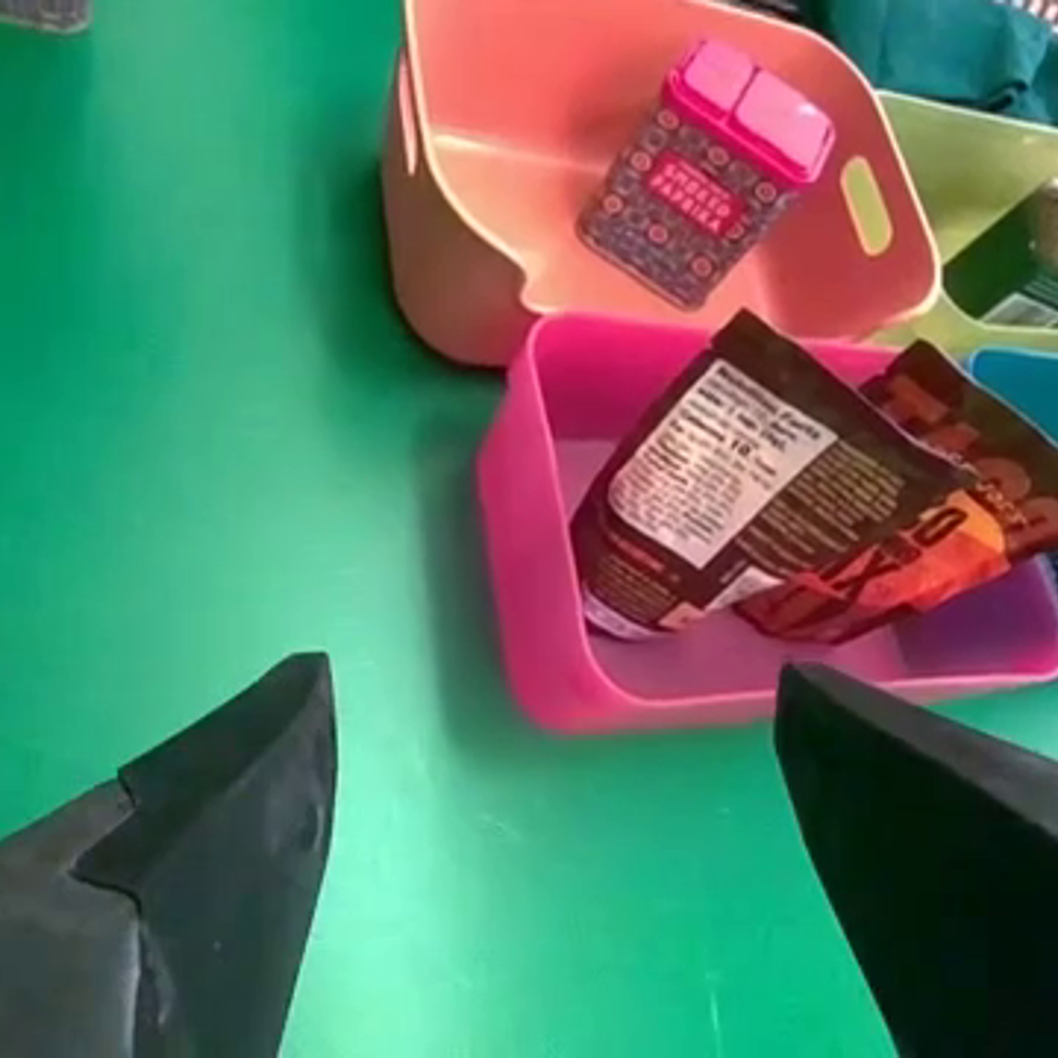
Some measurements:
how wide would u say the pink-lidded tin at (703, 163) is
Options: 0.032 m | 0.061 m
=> 0.061 m
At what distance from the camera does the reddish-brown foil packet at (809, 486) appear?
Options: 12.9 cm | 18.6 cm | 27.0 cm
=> 27.0 cm
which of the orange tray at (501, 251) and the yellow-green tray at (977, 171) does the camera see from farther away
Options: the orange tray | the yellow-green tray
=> the yellow-green tray
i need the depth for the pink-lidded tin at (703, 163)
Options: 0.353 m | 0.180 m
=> 0.353 m
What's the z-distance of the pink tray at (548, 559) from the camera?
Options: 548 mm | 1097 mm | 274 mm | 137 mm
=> 274 mm
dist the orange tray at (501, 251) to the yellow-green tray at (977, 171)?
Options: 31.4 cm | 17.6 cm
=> 31.4 cm
